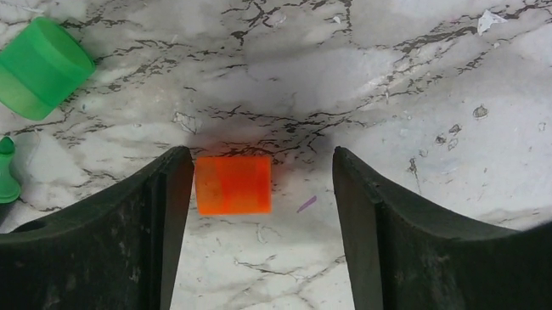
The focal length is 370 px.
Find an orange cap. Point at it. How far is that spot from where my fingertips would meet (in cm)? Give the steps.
Where the fingertips would meet: at (260, 155), depth ≈ 14.9 cm
Orange cap: at (233, 178), depth ≈ 15.0 cm
Forward = object depth - fingertip depth = 15.0 - 14.9 = 0.1 cm
Right of the fingertips ≈ -1.1 cm
Down from the fingertips ≈ 1.0 cm
Distance = sqrt(forward^2 + right^2 + down^2) = sqrt(0.1^2 + (-1.1)^2 + 1.0^2) = 1.5 cm
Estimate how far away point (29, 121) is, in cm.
15.2
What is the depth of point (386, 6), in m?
0.134
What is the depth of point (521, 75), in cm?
14.5
